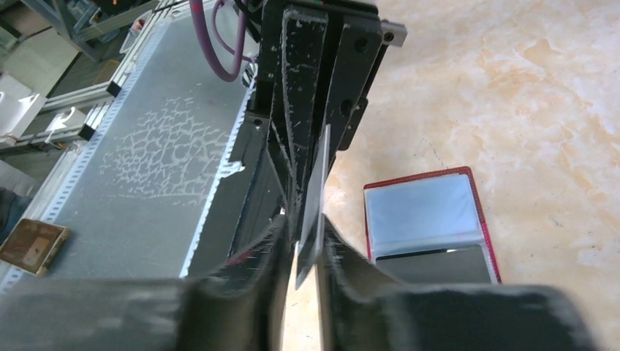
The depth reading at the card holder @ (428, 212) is 28.4cm.
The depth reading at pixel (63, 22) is 313.5cm.
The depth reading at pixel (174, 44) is 71.5cm.
